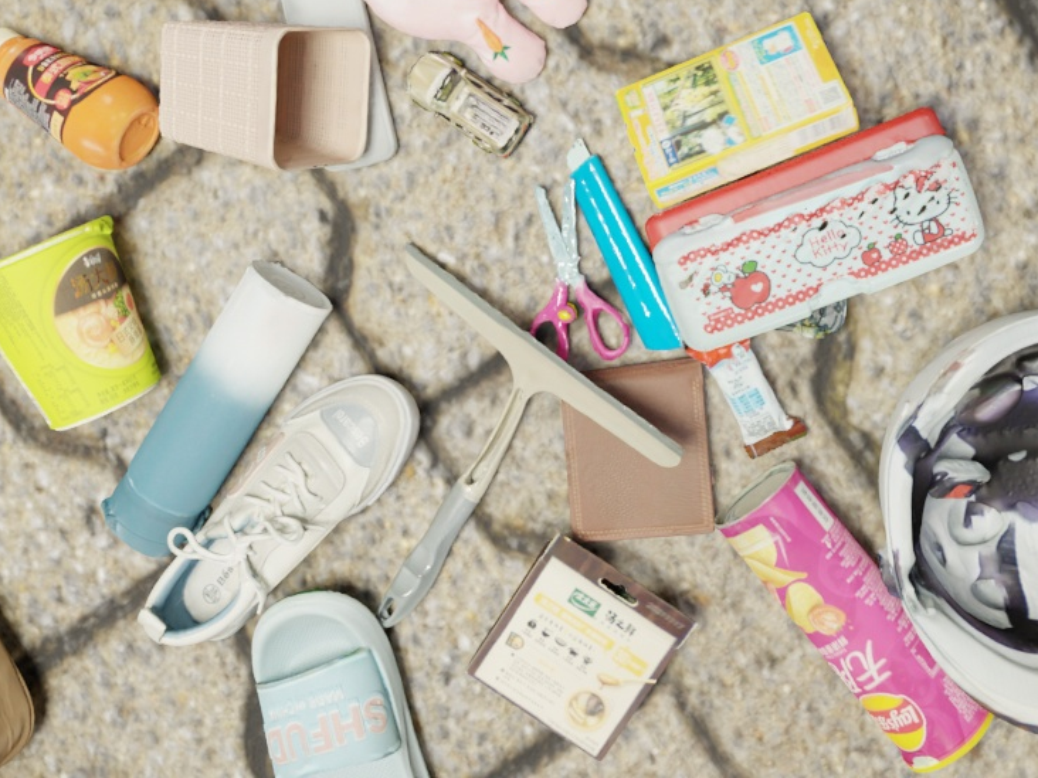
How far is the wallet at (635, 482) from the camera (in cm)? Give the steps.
Opposite edges: (638, 363), (638, 538)
Physical size ≈ 12.1 cm
Size in the image = 538 - 363 = 175 px
Focal length ≈ 1300 px
Distance = focal length × physical size / size in the image = 1300 × 12.1 / 175 = 89.9 cm
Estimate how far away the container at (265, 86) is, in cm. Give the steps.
Opposite edges: (159, 94), (369, 94)
Physical size ≈ 13.8 cm
Size in the image = 369 - 159 = 210 px
Distance = focal length × physical size / size in the image = 1300 × 13.8 / 210 = 85.4 cm
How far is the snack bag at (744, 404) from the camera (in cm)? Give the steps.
Opposite edges: (721, 347), (780, 446)
Physical size ≈ 7.8 cm
Size in the image = √((780 - 721)² + (446 - 347)²) = 115 px
Distance = focal length × physical size / size in the image = 1300 × 7.8 / 115 = 88.2 cm
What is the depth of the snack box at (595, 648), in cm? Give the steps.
Opposite edges: (627, 576), (532, 716)
Physical size ≈ 11.8 cm
Size in the image = √((627 - 532)² + (716 - 576)²) = 169 px
Distance = focal length × physical size / size in the image = 1300 × 11.8 / 169 = 90.8 cm
